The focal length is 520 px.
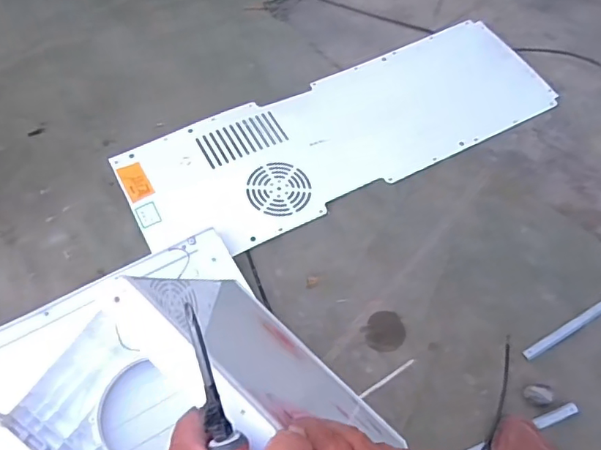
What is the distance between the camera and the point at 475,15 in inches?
46.38

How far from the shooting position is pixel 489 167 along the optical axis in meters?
0.940

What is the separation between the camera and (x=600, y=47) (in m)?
1.123

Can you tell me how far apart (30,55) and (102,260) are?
48.8cm

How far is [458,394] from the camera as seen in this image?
2.431ft

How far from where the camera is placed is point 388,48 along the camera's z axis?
109.8 centimetres

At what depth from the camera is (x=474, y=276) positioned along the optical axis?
2.746 ft

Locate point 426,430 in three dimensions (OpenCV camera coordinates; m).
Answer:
(0.176, 0.288, 0.723)

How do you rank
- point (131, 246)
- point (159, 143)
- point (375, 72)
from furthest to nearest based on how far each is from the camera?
point (375, 72) → point (159, 143) → point (131, 246)

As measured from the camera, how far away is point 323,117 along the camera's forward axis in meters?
1.003

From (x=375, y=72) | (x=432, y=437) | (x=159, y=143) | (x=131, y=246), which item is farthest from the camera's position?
(x=375, y=72)

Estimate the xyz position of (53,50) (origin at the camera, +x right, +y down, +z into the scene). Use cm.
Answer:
(-49.3, -34.7, 102.9)

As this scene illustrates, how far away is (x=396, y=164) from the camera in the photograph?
954 millimetres

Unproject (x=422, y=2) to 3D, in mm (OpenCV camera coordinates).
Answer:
(283, -515, 1195)

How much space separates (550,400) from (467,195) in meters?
0.357

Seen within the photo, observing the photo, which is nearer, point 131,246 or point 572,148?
point 131,246

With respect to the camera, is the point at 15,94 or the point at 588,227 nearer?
the point at 588,227

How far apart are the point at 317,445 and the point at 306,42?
0.958 meters

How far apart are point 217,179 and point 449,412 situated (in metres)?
0.528

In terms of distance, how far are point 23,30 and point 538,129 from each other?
104.4 cm

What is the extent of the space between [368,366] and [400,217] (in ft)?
0.870

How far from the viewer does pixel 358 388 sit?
30.12 inches
